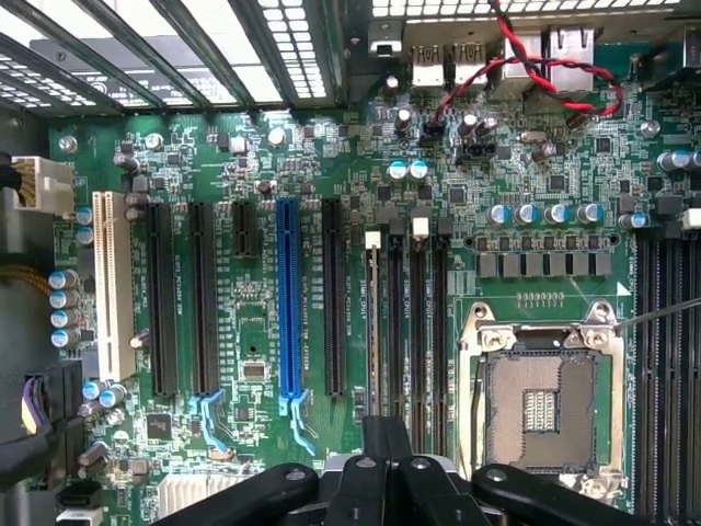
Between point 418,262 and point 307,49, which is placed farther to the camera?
point 418,262

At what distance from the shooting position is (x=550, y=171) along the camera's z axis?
0.197 metres

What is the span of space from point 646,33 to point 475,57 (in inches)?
2.66

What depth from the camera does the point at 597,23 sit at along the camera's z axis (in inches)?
6.45

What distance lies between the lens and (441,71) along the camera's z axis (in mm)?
182

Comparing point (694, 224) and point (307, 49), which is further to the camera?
point (694, 224)

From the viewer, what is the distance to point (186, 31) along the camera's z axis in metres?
0.131

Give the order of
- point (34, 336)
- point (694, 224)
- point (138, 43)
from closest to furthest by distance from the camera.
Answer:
point (138, 43), point (694, 224), point (34, 336)

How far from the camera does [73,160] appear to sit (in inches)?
8.03

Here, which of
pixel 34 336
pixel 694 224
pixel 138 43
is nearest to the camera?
pixel 138 43

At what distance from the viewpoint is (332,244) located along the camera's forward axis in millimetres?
194

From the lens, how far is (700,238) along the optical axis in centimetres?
18.9

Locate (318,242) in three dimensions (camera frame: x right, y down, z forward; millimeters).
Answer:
(-15, -12, 203)

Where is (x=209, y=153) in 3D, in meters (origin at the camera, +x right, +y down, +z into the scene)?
(-0.066, -0.054, 0.203)

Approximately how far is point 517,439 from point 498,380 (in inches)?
1.16

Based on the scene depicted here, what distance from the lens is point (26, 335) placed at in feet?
0.641

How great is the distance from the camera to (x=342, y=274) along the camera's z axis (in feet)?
0.657

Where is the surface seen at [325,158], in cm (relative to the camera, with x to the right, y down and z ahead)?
(-1.1, -5.1, 20.1)

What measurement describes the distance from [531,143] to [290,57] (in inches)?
4.56

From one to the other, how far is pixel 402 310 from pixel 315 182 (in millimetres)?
72

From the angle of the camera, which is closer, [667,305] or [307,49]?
[307,49]

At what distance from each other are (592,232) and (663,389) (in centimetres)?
8.0

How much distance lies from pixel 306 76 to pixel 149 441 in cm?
18.3
